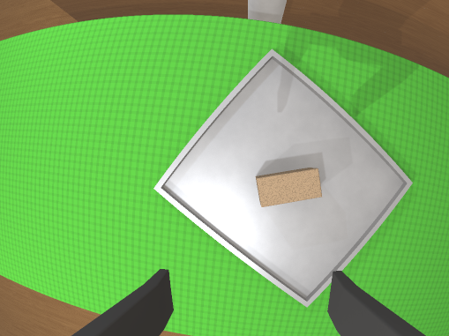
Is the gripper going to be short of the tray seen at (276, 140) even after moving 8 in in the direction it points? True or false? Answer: True
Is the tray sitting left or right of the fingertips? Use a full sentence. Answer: Relative to the gripper, the tray is on the right.
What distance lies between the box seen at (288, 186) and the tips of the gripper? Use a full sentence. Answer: The straight-line distance between the gripper tips and the box is 8.9 in.
